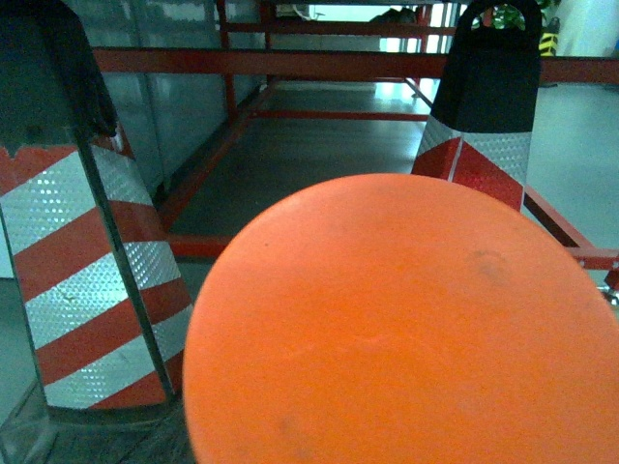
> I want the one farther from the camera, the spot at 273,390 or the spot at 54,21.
spot at 54,21
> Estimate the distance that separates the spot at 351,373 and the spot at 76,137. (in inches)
19.0
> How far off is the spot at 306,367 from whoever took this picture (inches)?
2.7
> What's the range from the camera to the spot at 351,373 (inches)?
2.7
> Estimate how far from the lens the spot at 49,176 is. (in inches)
17.6
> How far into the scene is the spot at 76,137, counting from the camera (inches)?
17.2
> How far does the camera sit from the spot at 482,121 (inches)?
18.9
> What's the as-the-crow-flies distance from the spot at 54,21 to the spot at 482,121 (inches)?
19.4
